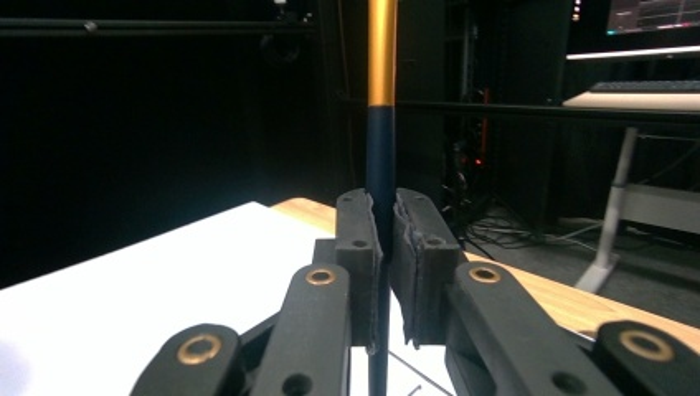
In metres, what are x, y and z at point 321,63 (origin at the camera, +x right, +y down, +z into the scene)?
(-0.107, -0.509, 1.359)

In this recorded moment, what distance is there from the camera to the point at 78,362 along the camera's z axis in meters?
0.33

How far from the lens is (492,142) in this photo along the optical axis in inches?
75.36

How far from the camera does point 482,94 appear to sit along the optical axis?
183.8 centimetres

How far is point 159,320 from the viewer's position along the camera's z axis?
0.37 meters

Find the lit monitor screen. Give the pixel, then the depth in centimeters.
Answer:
[652, 18], 113.2 centimeters

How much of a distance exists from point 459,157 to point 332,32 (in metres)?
0.94

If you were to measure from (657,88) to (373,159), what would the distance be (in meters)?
1.38

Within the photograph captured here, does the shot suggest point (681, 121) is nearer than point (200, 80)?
Yes

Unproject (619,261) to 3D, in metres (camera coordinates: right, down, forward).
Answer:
(1.160, 0.274, 1.527)

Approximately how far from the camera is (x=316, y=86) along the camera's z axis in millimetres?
1415

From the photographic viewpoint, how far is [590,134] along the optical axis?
1.67 m

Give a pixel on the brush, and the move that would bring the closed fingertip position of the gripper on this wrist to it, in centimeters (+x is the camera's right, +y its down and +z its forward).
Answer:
[380, 124], offset (-0.1, -2.4, -2.5)

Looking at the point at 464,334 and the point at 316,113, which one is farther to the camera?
the point at 316,113

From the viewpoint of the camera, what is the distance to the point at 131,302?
404mm

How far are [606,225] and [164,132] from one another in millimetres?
1608

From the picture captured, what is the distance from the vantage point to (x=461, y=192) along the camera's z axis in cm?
185.8

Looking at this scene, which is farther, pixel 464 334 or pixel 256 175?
pixel 256 175

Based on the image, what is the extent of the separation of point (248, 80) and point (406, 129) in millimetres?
666
